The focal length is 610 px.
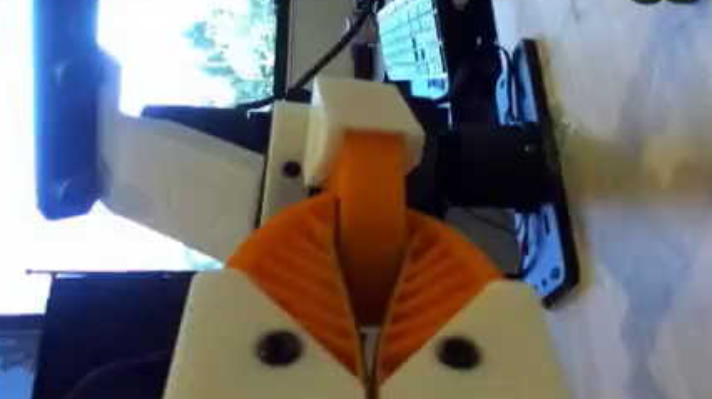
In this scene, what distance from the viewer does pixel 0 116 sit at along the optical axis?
2911mm

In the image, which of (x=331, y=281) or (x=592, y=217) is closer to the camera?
(x=331, y=281)

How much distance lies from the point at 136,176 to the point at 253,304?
179 millimetres

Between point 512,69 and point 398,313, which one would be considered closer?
point 398,313

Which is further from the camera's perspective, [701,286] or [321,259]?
[701,286]

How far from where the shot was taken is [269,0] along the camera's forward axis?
342.2 cm

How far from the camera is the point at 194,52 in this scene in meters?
3.329

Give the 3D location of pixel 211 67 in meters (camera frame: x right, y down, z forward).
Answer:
(-0.787, -0.720, 3.322)

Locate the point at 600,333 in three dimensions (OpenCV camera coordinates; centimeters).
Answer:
(14.5, 7.9, 36.1)

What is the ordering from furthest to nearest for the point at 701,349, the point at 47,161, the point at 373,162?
the point at 47,161, the point at 701,349, the point at 373,162

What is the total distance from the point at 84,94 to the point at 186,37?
10.692 ft

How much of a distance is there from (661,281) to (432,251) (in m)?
0.184

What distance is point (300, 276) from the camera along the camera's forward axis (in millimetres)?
166

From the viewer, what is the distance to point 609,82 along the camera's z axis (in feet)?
1.172

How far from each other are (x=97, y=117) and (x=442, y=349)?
0.232 m

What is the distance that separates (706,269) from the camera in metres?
0.267

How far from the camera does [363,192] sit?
0.181 metres

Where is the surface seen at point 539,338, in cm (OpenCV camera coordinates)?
(4.4, 3.4, 14.8)

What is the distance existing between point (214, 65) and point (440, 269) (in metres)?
3.340

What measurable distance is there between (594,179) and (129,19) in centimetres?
340.7

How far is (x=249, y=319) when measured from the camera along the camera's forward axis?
150 millimetres

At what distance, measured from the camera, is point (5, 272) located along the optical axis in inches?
107.55

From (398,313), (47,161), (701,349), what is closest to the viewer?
(398,313)
